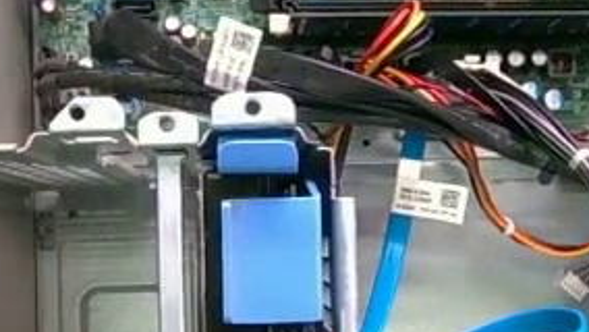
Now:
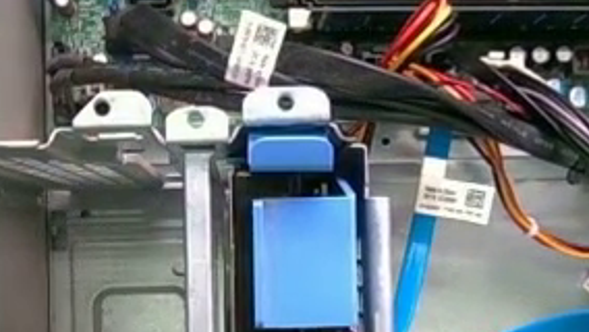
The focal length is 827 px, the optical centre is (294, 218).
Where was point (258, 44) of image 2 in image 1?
[235, 49]
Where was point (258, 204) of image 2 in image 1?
[226, 205]
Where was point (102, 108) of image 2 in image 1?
[77, 113]
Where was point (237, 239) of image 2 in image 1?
[207, 238]
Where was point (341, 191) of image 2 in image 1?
[307, 192]
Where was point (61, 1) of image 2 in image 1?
[47, 6]
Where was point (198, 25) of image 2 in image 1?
[181, 30]
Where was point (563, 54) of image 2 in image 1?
[538, 58]
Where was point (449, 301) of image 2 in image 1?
[426, 299]
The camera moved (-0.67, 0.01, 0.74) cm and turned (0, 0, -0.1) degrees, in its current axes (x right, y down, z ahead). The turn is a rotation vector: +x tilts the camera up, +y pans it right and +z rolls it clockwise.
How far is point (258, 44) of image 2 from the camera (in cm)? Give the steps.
In image 1: (235, 49)
Lens distortion: small
Without the rotation = (235, 49) rotated by (0, 0, 0.1) degrees = (235, 49)
Parallax in x = 235 - 258 = -23 px
Pixels from centre = 235 - 294 = -59 px
Depth = (focal length * move right - pixels from centre * move ahead) / parallax = (827 * (-0.67) - (-59) * 0.74) / (-23) = (-554.09 - (-43.66)) / (-23) = -510.43 / (-23) = 22.2 cm
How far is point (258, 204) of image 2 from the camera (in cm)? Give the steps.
In image 1: (226, 205)
Lens distortion: small
Without the rotation = (226, 205) rotated by (0, 0, 0.1) degrees = (226, 205)
Parallax in x = 226 - 258 = -32 px
Pixels from centre = 226 - 294 = -68 px
Depth = (focal length * move right - pixels from centre * move ahead) / parallax = (827 * (-0.67) - (-68) * 0.74) / (-32) = (-554.09 - (-50.32)) / (-32) = -503.77 / (-32) = 15.7 cm
